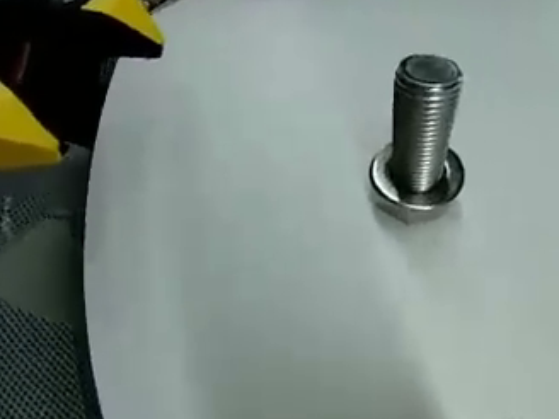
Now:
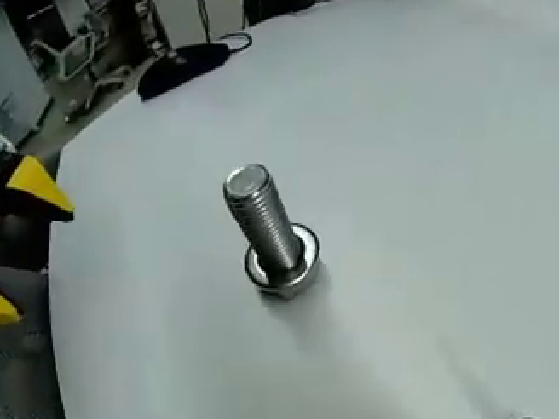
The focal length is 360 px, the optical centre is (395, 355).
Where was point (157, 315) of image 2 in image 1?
[234, 207]
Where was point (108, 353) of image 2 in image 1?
[160, 243]
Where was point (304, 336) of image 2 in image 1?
[421, 267]
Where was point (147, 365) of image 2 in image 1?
[211, 263]
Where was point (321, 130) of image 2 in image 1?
[455, 55]
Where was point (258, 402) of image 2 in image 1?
[356, 333]
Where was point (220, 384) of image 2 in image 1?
[309, 301]
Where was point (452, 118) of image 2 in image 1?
out of view
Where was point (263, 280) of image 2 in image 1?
[389, 193]
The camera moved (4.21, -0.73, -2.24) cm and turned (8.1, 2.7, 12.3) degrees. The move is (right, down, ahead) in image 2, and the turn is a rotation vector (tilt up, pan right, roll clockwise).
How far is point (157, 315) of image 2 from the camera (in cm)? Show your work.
Match in image 1: (234, 207)
Lens distortion: too large to triangulate
Depth by eye ≈ 16.8 cm
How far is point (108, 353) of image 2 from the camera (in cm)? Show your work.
Match in image 1: (160, 243)
Lens distortion: too large to triangulate
Depth by eye ≈ 16.2 cm
